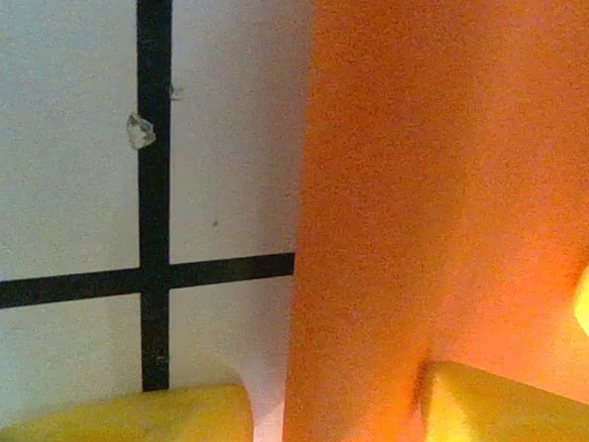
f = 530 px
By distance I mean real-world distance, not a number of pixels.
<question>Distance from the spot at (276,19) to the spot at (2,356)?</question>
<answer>0.054 metres</answer>
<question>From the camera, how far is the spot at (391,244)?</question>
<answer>0.082 metres</answer>
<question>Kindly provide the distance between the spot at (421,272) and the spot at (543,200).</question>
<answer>0.026 metres</answer>
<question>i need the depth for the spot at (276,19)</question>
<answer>0.061 metres</answer>
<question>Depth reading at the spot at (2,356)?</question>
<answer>0.069 metres</answer>
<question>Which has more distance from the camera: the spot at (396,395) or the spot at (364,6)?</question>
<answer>the spot at (396,395)</answer>
